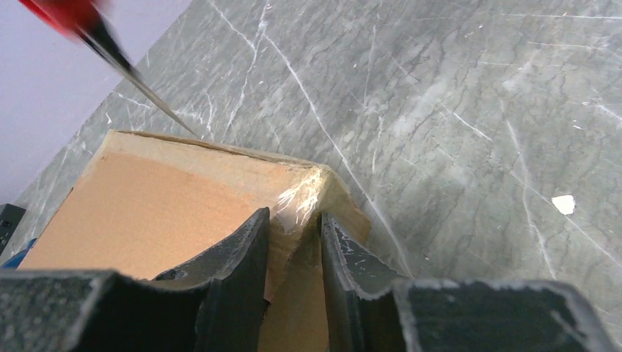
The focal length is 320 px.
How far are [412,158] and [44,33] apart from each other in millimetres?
586

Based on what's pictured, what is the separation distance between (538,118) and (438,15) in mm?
124

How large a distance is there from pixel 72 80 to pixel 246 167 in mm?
526

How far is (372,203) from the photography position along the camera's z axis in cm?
20.0

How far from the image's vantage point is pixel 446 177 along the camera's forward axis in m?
0.185

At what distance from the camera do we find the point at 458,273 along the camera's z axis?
0.158 metres

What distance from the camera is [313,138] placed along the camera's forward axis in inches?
9.98

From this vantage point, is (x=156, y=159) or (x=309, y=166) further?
(x=156, y=159)

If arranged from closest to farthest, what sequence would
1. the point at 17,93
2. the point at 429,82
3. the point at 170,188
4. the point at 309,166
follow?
the point at 309,166, the point at 170,188, the point at 429,82, the point at 17,93

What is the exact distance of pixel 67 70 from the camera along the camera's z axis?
513 mm

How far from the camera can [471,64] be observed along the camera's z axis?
0.696ft

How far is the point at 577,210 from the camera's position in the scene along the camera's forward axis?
0.479ft

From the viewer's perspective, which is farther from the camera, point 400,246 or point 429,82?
point 429,82

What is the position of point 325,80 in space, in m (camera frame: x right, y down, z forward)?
(0.013, -0.086, 0.280)

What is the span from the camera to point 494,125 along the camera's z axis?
7.27 inches

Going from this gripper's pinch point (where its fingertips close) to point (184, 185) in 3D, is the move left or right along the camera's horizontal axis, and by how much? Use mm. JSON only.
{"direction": "left", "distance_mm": 71}

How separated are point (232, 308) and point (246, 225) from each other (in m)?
0.049

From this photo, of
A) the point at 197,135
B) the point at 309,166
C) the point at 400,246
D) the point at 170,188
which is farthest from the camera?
the point at 197,135

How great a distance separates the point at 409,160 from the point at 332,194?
0.259 ft

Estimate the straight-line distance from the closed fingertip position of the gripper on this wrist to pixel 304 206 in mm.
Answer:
10

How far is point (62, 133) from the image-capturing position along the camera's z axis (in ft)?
1.780

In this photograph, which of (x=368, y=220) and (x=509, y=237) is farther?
(x=368, y=220)

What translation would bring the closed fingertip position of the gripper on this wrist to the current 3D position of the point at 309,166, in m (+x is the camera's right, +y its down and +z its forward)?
(0.006, -0.023, 0.002)

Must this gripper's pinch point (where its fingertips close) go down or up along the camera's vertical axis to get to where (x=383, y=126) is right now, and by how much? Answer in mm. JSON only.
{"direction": "up", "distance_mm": 54}

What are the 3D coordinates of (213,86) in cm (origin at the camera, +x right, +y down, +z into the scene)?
(-11.5, -10.9, 37.7)

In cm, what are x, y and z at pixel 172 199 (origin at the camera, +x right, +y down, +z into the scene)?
(-8.5, 1.3, 19.5)

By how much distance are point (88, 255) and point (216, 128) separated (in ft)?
0.540
